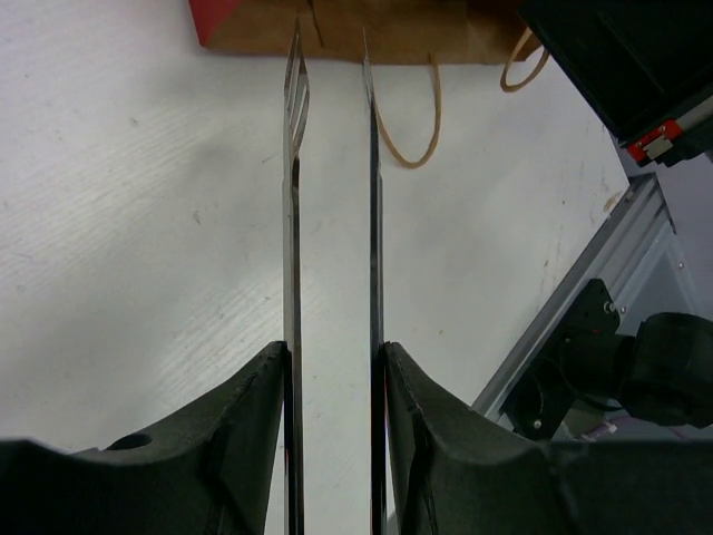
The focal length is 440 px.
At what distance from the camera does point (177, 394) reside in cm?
26.2

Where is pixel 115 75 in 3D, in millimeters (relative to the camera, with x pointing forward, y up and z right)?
(247, 112, -143)

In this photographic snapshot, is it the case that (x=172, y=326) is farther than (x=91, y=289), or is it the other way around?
(x=172, y=326)

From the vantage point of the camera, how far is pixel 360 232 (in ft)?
1.095

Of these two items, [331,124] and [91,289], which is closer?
[91,289]

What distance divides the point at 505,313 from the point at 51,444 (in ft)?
1.191

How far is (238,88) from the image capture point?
285mm

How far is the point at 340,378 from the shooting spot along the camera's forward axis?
0.322m

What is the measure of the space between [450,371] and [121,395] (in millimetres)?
254

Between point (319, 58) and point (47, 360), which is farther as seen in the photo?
point (319, 58)

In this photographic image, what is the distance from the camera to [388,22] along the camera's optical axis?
348mm

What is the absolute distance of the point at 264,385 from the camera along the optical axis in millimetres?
101

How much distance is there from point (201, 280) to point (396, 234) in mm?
155

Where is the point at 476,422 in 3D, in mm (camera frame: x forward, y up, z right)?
(78, -27, 20)

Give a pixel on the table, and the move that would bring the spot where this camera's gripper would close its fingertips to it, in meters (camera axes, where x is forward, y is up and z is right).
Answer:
(134, 223), offset (0.103, 0.052, -0.125)

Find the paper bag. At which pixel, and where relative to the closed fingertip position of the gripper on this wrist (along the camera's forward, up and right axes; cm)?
(334, 22), offset (17.0, 20.7, -1.3)

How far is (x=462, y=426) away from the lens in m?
0.076

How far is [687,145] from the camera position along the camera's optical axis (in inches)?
7.04

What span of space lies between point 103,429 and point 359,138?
0.256 meters
